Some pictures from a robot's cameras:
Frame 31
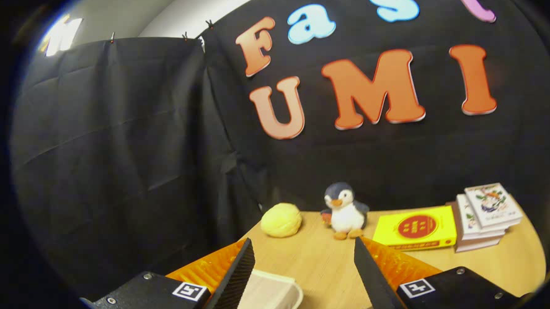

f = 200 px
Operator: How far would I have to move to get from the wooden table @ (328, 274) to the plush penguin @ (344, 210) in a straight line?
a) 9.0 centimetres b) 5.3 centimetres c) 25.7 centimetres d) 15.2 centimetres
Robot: c
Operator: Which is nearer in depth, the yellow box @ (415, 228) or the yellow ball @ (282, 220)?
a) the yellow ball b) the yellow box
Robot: b
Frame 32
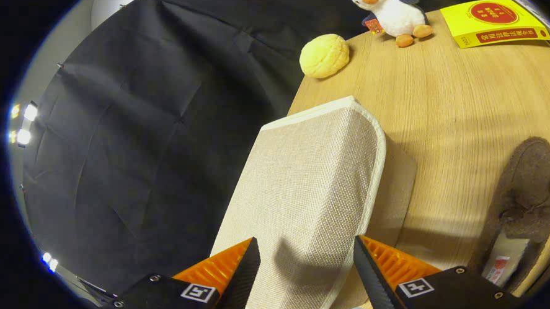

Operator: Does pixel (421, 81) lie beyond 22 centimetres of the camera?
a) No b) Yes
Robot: b
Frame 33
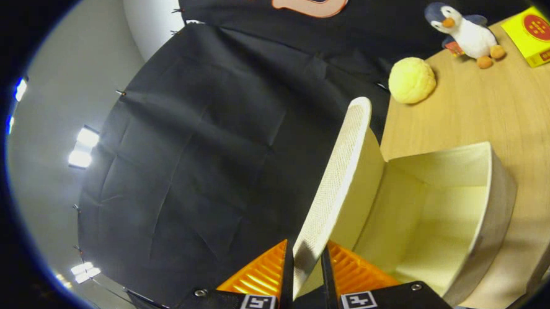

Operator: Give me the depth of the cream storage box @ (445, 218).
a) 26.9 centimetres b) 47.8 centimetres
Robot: a
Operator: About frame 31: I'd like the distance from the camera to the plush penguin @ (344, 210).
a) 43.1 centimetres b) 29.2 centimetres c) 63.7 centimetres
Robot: c
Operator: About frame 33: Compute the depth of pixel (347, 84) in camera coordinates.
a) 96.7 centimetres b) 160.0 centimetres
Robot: a
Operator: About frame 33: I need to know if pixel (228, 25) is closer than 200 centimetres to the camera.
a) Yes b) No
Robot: a
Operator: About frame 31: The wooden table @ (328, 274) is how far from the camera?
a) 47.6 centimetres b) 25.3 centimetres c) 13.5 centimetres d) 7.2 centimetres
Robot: a
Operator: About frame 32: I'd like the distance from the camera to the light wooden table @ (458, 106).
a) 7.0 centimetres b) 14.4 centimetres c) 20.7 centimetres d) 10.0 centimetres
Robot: c
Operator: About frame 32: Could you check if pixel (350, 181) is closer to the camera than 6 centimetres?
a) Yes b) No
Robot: b
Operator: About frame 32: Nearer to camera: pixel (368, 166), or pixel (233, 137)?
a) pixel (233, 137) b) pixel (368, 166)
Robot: b
